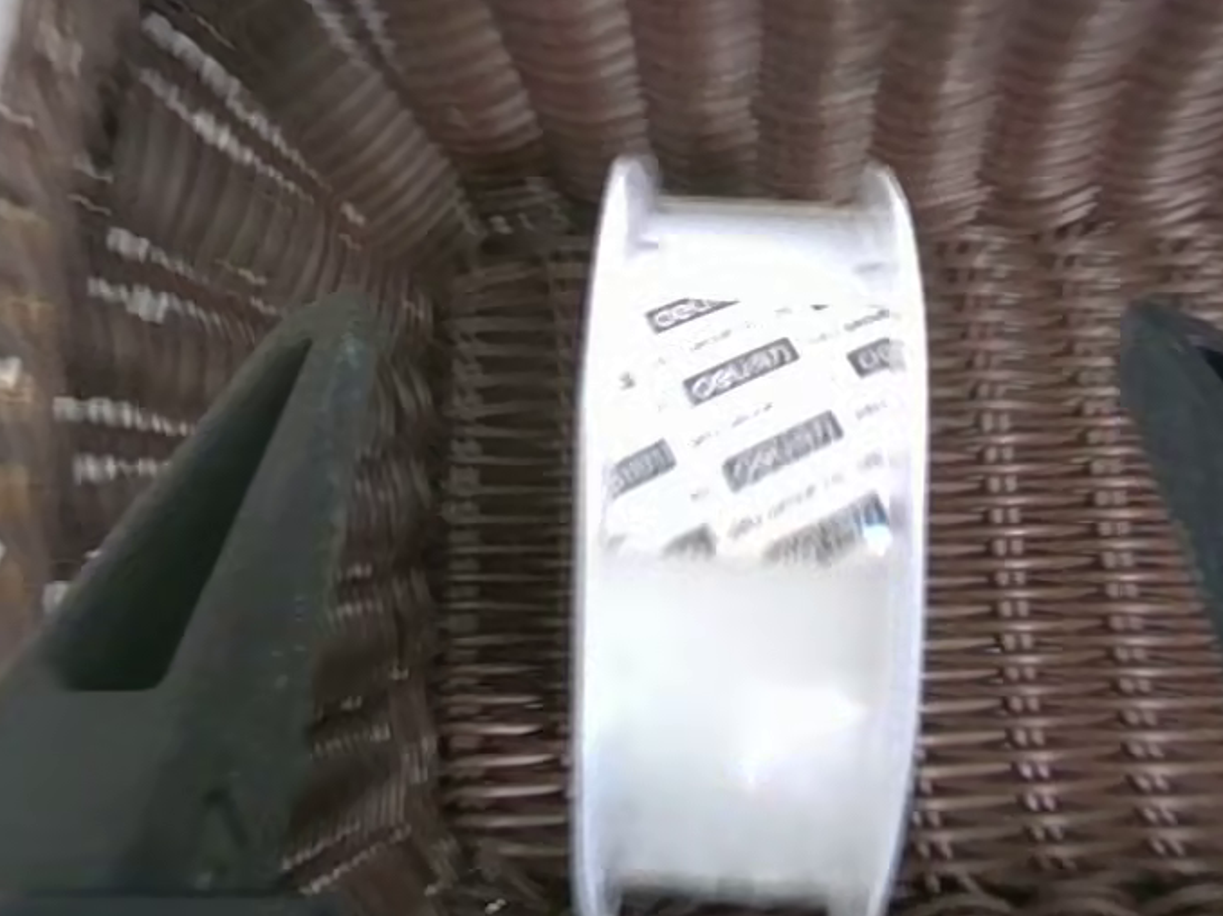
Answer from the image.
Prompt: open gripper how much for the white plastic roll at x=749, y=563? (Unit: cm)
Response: ~3.8 cm.

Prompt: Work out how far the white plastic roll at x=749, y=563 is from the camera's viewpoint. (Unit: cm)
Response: ~12.7 cm.

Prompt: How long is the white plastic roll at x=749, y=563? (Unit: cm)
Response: ~8.8 cm.

